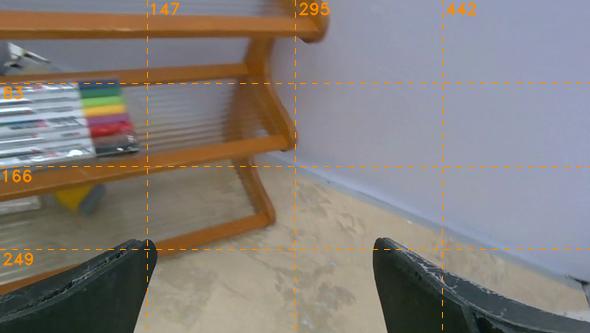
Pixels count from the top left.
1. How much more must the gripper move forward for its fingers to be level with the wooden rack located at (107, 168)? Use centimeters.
17.1 cm
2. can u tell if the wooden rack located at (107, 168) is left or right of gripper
Left
